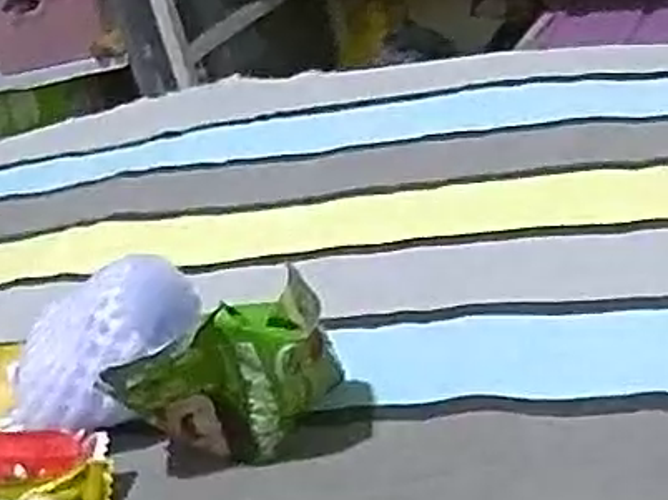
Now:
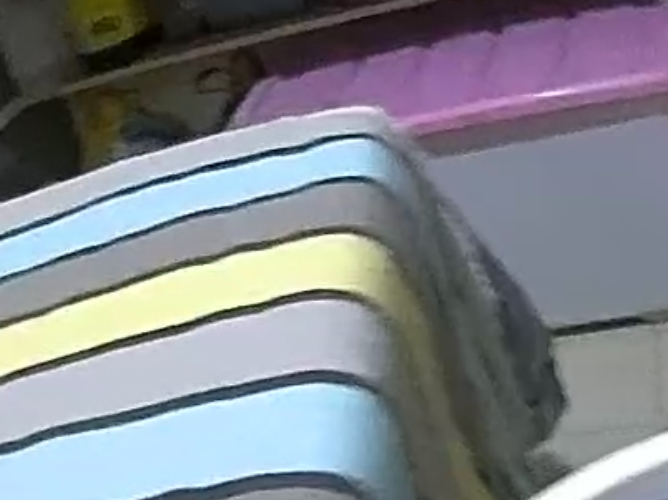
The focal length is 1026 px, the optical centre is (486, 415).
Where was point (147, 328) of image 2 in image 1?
[569, 220]
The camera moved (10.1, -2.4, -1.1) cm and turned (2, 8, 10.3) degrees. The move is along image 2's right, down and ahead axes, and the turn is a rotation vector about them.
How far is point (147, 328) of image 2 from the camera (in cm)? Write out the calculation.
In image 1: (569, 220)
Lens distortion: too large to triangulate
Depth by eye: about 39.3 cm
